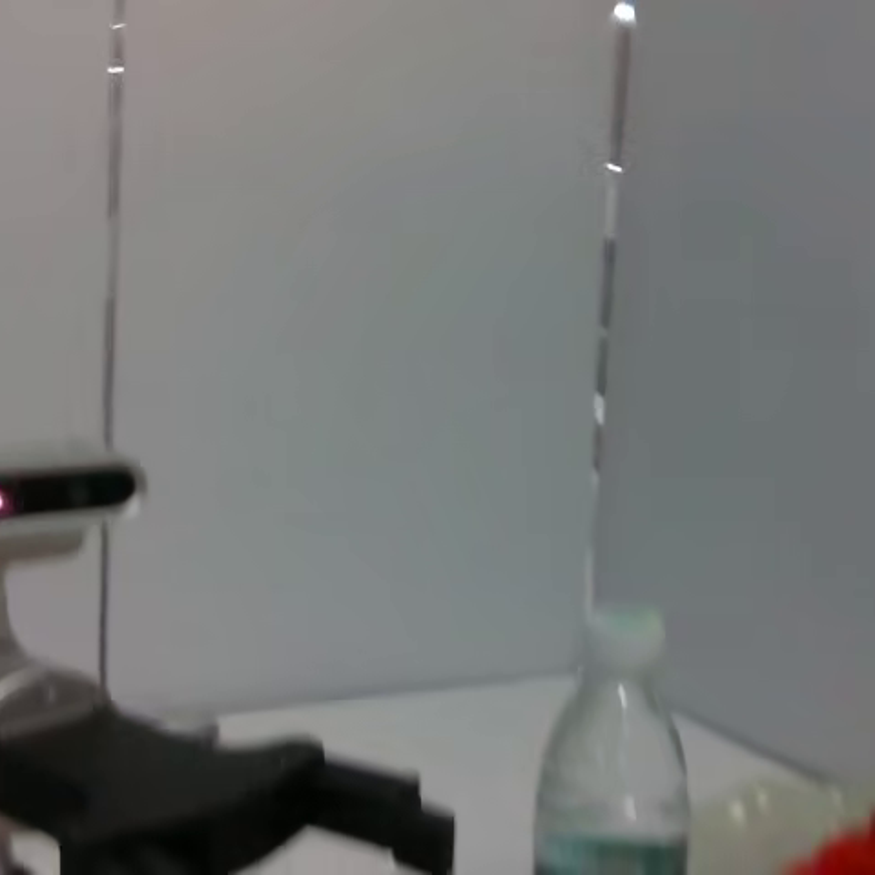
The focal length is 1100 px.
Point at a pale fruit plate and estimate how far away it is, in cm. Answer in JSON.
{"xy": [764, 828], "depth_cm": 55.2}
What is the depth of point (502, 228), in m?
0.89
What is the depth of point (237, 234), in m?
0.80
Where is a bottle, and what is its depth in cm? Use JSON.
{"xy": [615, 801], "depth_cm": 40.6}
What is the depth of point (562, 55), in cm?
88.9
